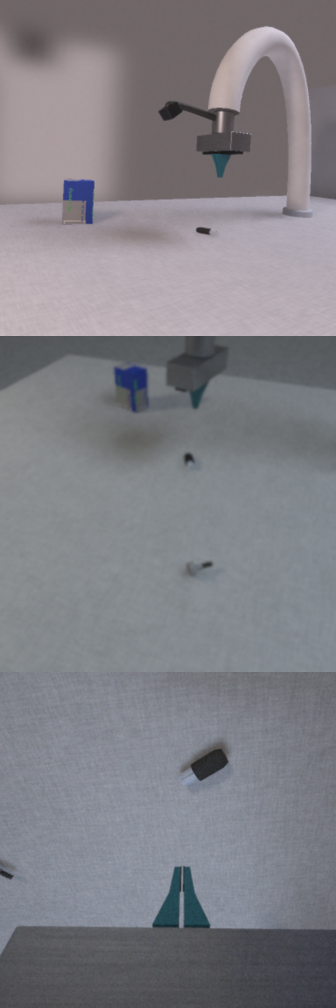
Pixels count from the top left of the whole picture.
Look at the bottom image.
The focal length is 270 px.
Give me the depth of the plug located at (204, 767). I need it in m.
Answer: 0.236m
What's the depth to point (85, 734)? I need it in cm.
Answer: 24.1cm
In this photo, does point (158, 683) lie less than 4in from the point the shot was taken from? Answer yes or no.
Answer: no
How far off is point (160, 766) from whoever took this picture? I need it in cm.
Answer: 25.3cm
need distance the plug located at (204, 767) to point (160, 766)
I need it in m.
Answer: 0.043m
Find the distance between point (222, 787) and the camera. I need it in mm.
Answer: 260mm
